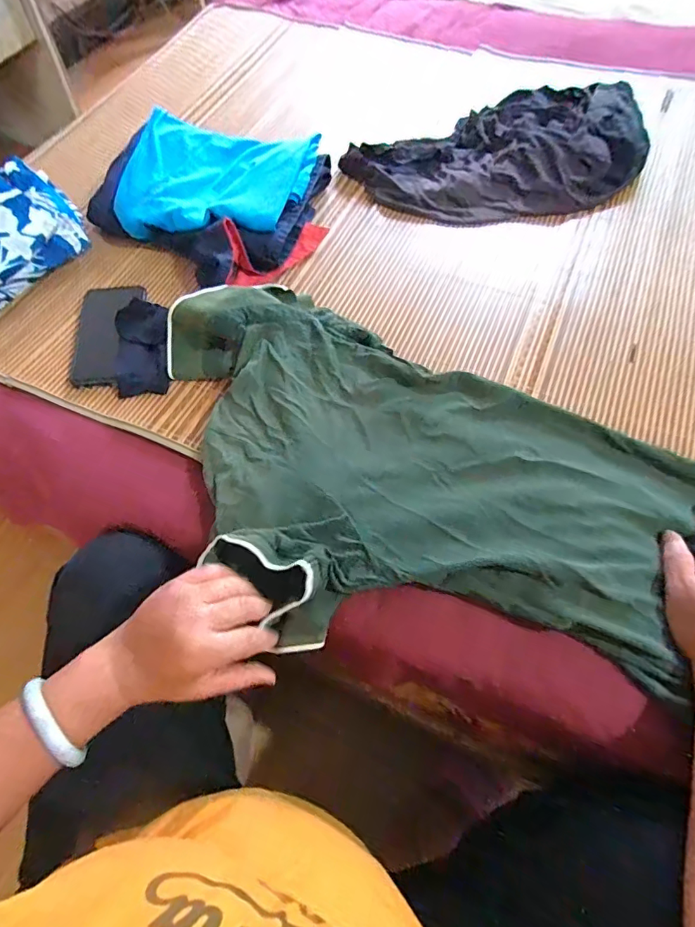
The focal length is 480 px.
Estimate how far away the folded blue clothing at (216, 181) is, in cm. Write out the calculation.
Edge pixels: (121, 173), (312, 173)
Actual size ~ 27.0 cm
Apparent size = 312 - 121 = 191 px
Depth = focal length * actual size / apparent size = 480 * 27.0 / 191 = 67.9 cm
